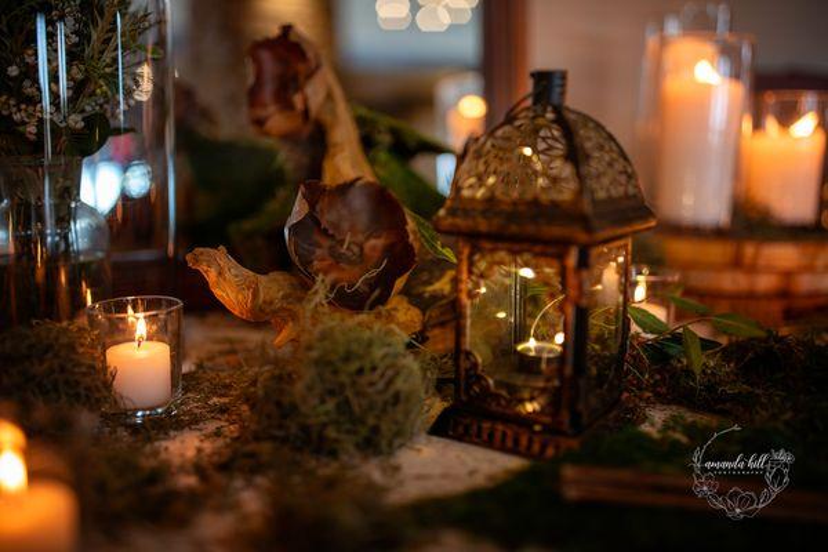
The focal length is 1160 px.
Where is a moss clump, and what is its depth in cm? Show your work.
Pixel: (344, 392)
Edge pixels: (251, 416), (424, 371)
Apparent size = √((424 - 251)² + (416 - 371)²) = 179 px
Real size ≈ 10.2 cm
Depth = focal length · real size / apparent size = 1160 · 10.2 / 179 = 66.1 cm
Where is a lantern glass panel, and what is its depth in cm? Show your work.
Pixel: (605, 326)
Edge pixels: (598, 413), (612, 243)
Apparent size = √((612 - 598)² + (413 - 243)²) = 171 px
Real size ≈ 10.4 cm
Depth = focal length · real size / apparent size = 1160 · 10.4 / 171 = 70.5 cm
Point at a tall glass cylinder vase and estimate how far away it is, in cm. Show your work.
Pixel: (696, 124)
Edge pixels: (690, 227), (700, 31)
Apparent size = √((700 - 690)² + (227 - 31)²) = 196 px
Real size ≈ 18.0 cm
Depth = focal length · real size / apparent size = 1160 · 18.0 / 196 = 106.5 cm
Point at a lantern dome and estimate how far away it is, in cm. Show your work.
Pixel: (545, 175)
Edge pixels: (454, 178), (634, 175)
Apparent size = √((634 - 454)² + (178 - 175)²) = 180 px
Real size ≈ 10.3 cm
Depth = focal length · real size / apparent size = 1160 · 10.3 / 180 = 66.4 cm
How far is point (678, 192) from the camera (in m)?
1.08
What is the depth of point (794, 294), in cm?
100.6
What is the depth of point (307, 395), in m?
0.66
